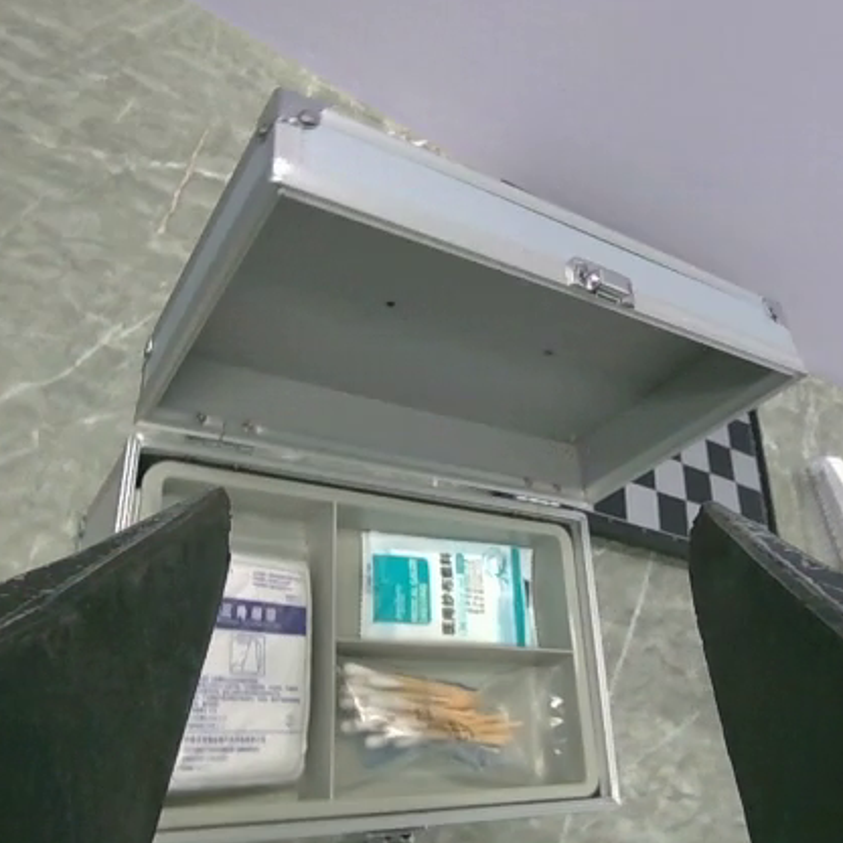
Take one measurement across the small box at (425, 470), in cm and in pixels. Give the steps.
True size ≈ 26.1 cm
Edge pixels: (267, 838), (541, 204)
Size in pixels = √((541 - 267)² + (838 - 204)²) = 691 px
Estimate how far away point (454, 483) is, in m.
0.418
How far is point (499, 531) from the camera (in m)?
0.442
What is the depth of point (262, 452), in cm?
35.9
